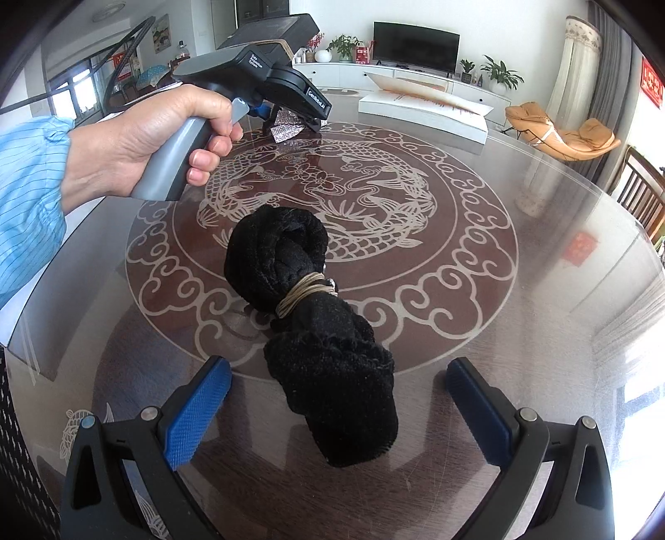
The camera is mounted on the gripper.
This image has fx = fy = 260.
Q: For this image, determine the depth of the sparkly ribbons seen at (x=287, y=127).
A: 25 centimeters
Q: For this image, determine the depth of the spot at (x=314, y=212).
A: 18 centimeters
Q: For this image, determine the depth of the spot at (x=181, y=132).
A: 13 centimeters
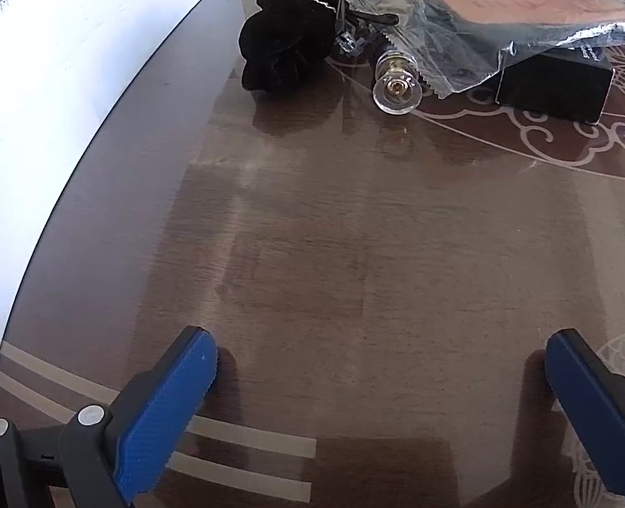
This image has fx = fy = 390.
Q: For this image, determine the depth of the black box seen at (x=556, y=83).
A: 15 centimeters
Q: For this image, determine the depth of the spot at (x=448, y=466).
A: 10 centimeters
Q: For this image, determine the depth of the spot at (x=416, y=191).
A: 15 centimeters
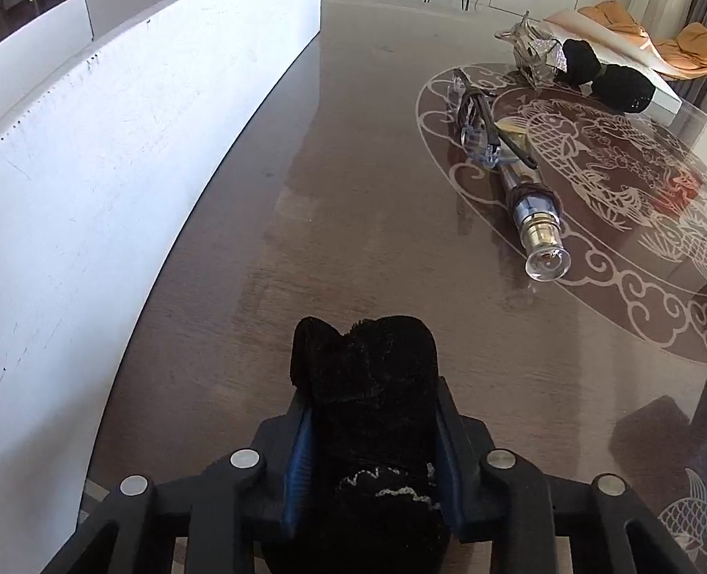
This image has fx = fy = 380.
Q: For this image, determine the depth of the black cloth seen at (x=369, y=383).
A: 10 centimeters
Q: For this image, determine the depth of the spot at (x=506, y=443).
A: 12 centimeters
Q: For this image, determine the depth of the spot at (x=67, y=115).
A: 8 centimeters
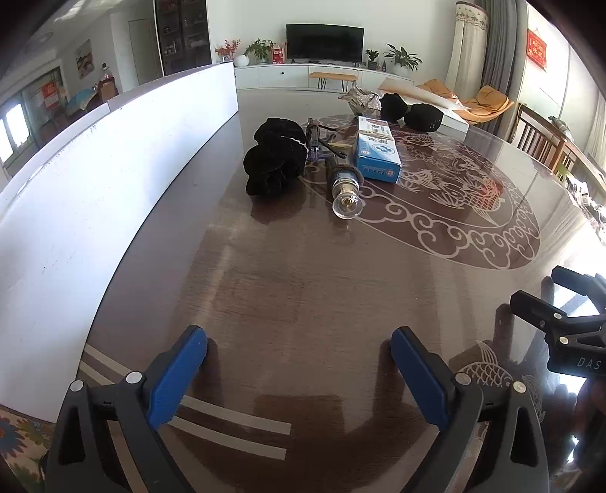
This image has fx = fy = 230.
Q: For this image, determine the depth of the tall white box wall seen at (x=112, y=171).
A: 12 centimeters
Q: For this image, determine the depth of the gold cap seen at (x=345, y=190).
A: 17 centimeters
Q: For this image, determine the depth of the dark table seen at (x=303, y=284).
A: 14 centimeters
